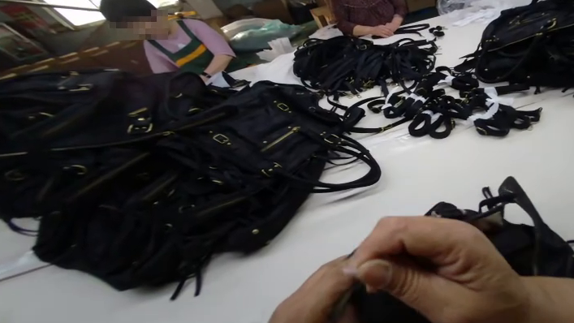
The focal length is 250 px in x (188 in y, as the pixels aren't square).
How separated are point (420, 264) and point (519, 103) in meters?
0.636

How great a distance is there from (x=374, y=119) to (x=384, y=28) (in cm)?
107.4

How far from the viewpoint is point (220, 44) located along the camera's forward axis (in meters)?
1.526

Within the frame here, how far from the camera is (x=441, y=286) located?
0.135 metres

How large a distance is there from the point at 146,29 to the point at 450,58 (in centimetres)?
155.1

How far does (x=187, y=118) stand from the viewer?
1.847 feet

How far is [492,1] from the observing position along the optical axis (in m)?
0.869

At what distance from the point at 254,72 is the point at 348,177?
119.6 cm

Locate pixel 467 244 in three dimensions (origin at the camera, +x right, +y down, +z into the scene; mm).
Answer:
(96, 62, 130)

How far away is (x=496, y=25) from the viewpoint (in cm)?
51.5

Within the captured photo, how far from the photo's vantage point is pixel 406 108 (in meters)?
0.602

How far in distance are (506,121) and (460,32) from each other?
3.009ft

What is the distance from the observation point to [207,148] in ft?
1.887

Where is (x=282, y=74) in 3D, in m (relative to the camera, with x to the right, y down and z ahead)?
(-0.031, -0.507, 1.136)

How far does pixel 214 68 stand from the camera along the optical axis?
1.532 metres

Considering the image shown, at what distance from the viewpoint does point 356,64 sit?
872mm

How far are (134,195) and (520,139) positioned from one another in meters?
0.768

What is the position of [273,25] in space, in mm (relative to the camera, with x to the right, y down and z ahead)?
(-356, -3504, 4849)
